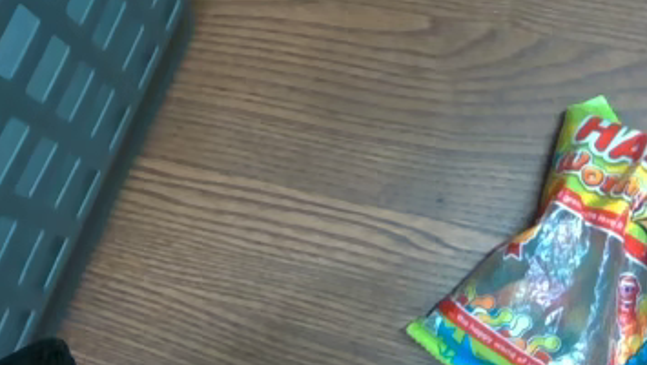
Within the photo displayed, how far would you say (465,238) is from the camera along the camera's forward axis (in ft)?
1.029

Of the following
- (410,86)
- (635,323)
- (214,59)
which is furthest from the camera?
(214,59)

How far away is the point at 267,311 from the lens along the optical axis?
0.324 metres

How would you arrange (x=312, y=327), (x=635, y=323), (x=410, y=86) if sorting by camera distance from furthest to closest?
1. (x=410, y=86)
2. (x=312, y=327)
3. (x=635, y=323)

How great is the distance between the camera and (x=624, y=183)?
26.9 centimetres

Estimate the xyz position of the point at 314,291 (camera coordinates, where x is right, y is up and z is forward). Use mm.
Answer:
(-4, -58, 322)

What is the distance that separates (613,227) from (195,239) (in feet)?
0.723

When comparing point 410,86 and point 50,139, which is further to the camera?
point 410,86

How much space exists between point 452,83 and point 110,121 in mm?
186

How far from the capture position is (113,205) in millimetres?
358

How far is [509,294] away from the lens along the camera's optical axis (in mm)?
272

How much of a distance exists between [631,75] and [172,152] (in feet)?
0.890

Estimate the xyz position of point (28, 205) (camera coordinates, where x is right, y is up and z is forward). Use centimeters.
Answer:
(-12.4, -0.9, 26.3)

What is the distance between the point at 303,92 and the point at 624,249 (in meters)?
0.197

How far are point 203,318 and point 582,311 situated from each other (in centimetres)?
19.5

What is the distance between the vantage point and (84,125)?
0.284 metres

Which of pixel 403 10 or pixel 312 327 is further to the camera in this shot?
pixel 403 10

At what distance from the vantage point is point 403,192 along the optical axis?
0.327 m

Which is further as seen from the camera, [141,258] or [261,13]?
[261,13]

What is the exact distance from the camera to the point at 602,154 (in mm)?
281

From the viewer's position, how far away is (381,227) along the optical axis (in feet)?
1.063

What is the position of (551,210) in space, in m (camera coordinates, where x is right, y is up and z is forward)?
(0.110, -0.014, 0.276)

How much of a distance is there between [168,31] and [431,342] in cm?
21.5
